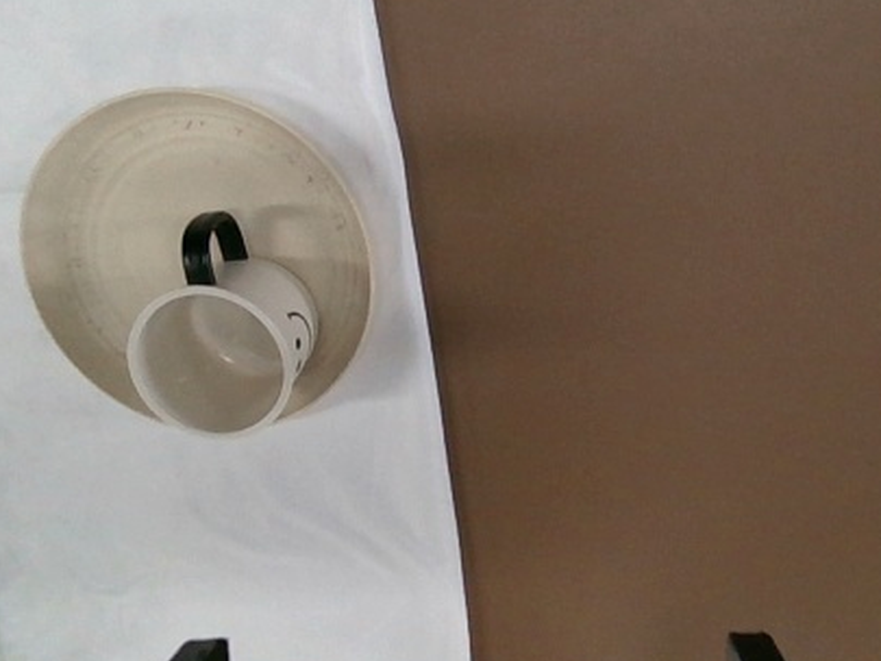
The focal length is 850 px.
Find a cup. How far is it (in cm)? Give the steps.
Location: (218, 351)
Endpoints: (176, 425), (266, 261)
Size in pixels = √((266 - 176)² + (425 - 261)²) = 187 px
True size ≈ 11.5 cm
Depth = focal length · true size / size in pixels = 850 · 11.5 / 187 = 52.3 cm
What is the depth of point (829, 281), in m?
0.55
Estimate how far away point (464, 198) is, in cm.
54.3
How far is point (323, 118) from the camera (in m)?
0.53
